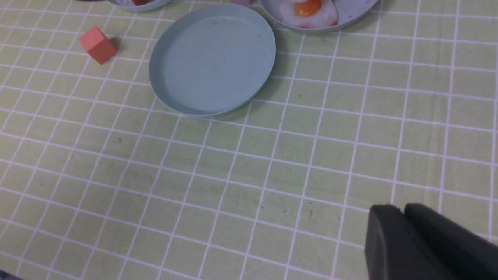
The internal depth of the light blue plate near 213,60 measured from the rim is 0.6 inches.
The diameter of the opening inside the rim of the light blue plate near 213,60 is 6.9 inches.
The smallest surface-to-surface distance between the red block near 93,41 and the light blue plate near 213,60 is 3.0 inches.
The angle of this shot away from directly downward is 27°.
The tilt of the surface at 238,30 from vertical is 87°.
